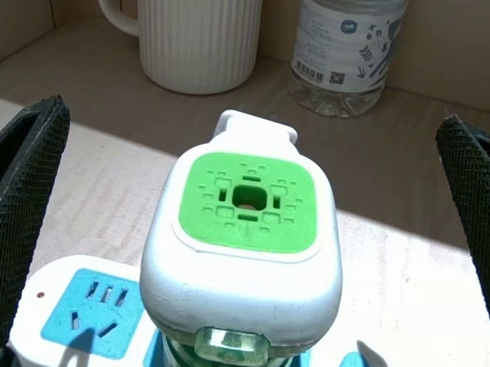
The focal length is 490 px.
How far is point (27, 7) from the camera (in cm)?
40.2
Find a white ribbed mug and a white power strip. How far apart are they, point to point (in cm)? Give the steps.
White ribbed mug: at (186, 38), depth ~ 33.8 cm
White power strip: at (84, 341), depth ~ 17.6 cm
Difference in the image plane ~ 14.4 cm
Depth difference = 33.8 - 17.6 = 16.2 cm
Straight-line distance = sqrt(difference in the image plane**2 + depth difference**2) = sqrt(14.4**2 + 16.2**2) = 21.7 cm
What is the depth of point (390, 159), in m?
0.320
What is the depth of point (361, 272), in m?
0.245
